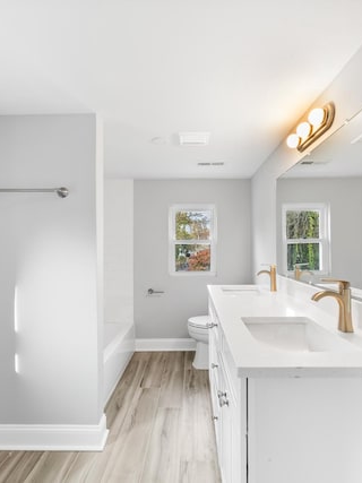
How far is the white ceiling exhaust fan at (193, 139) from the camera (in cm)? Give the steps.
Edges: (177, 139), (209, 139)
Physical size ~ 24.8 cm
Apparent size = 209 - 177 = 32 px
Focal length ~ 350 px
Depth = focal length * physical size / apparent size = 350 * 24.8 / 32 = 271.2 cm
